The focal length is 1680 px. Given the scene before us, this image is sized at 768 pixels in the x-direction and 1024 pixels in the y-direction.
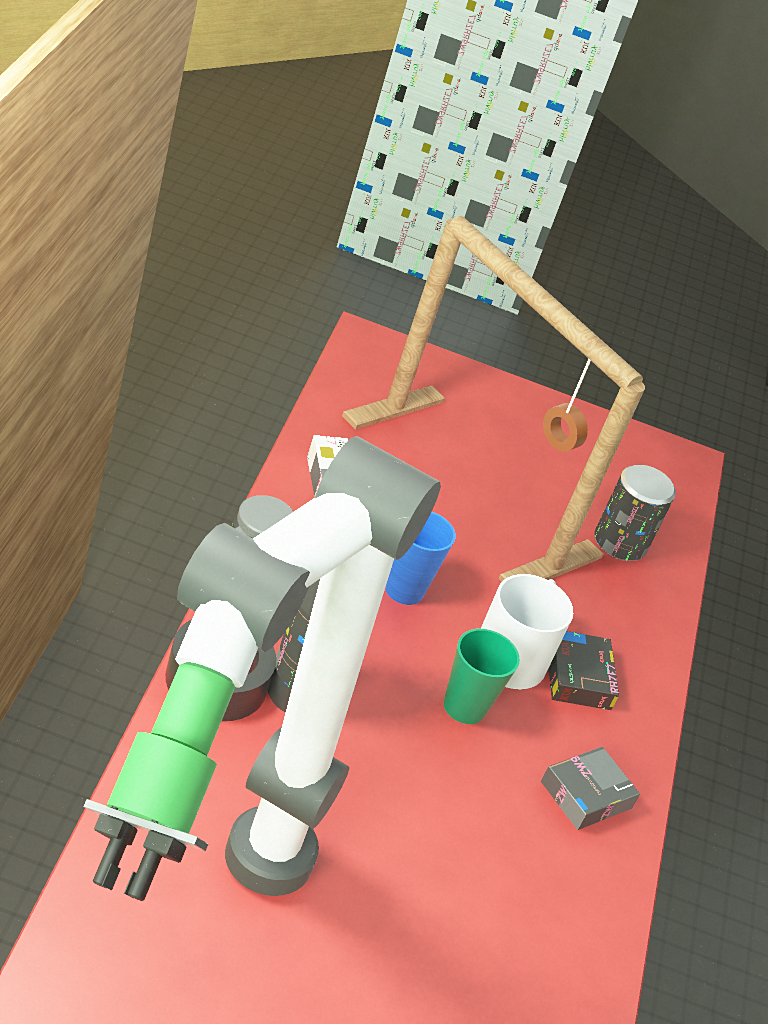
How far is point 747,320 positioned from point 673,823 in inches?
67.14

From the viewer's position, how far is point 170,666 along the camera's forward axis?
1.816m

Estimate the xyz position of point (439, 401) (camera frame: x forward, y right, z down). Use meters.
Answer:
(2.329, 0.077, -0.153)

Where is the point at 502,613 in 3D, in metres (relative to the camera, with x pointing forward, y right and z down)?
(1.914, 0.135, 0.116)

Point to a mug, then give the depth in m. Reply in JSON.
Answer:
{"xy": [535, 612], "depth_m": 2.000}

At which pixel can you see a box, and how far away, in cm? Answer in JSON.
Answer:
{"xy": [584, 671], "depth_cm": 197.6}

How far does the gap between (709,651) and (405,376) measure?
1266 millimetres

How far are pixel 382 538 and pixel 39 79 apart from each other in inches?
28.21

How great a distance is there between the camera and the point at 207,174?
4.059 metres

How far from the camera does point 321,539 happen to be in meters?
1.254

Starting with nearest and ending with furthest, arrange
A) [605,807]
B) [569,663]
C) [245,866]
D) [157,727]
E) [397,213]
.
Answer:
[157,727]
[245,866]
[605,807]
[569,663]
[397,213]

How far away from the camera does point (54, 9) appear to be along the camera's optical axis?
403.0 centimetres

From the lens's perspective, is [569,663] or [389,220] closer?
[569,663]

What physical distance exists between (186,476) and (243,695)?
1.488 meters

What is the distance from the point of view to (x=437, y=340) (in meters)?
3.796

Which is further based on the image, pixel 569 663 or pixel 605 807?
pixel 569 663

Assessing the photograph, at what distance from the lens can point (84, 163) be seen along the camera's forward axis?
6.480 feet

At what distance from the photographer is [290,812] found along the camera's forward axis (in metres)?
1.590

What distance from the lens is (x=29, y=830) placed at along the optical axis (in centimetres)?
255.8
